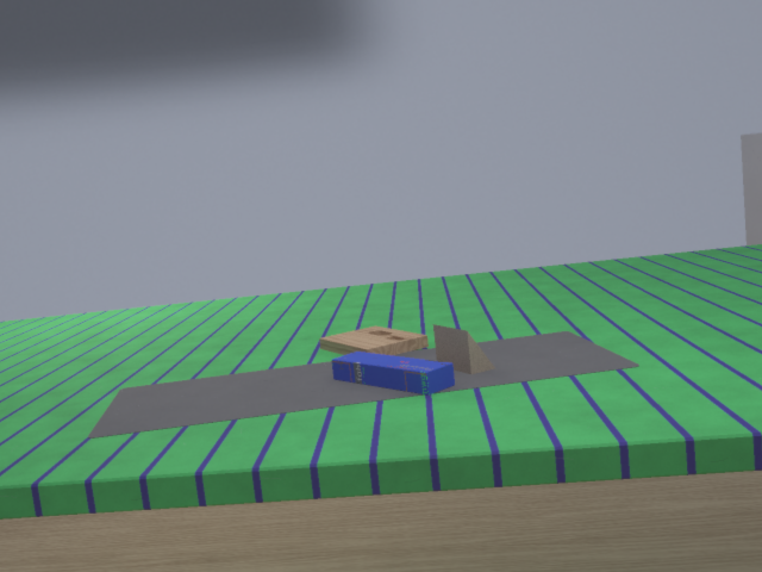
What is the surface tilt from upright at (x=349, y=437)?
roughly 90 deg
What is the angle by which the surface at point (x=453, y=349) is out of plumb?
roughly 0 deg
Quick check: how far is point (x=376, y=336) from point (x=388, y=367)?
roughly 0.210 m
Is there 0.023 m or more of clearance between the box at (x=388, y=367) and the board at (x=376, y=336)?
yes
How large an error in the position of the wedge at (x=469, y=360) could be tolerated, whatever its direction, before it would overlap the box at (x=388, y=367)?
roughly 0.041 m
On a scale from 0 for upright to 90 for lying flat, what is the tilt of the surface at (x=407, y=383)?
roughly 0 deg
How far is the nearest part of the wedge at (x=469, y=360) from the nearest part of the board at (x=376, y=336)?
roughly 0.088 m
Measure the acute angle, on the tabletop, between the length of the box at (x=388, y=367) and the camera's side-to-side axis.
roughly 45 deg
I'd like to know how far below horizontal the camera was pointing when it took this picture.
roughly 8 deg
